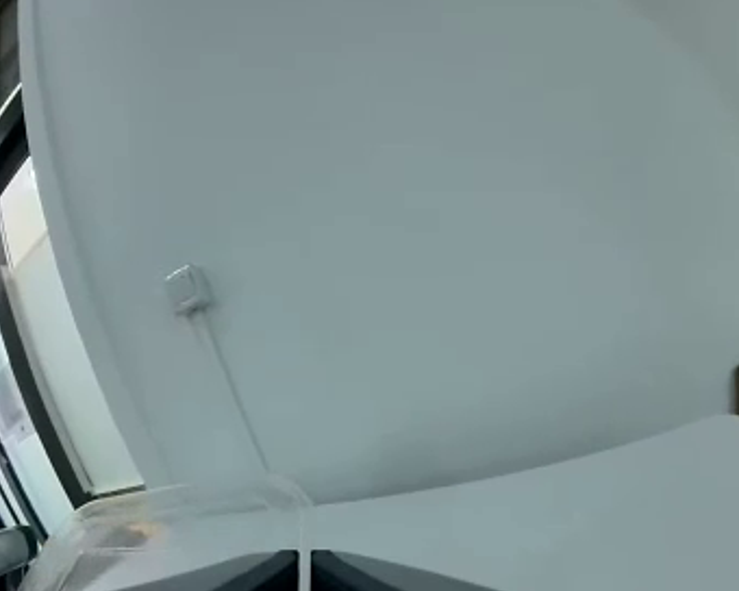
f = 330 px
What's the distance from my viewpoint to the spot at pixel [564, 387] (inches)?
22.3

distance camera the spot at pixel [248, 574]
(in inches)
2.7

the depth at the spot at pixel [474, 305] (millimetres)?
589

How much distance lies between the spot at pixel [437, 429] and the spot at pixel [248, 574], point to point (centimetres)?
56.6

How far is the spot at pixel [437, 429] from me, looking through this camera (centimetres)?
58.3

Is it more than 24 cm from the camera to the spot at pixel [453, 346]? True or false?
true

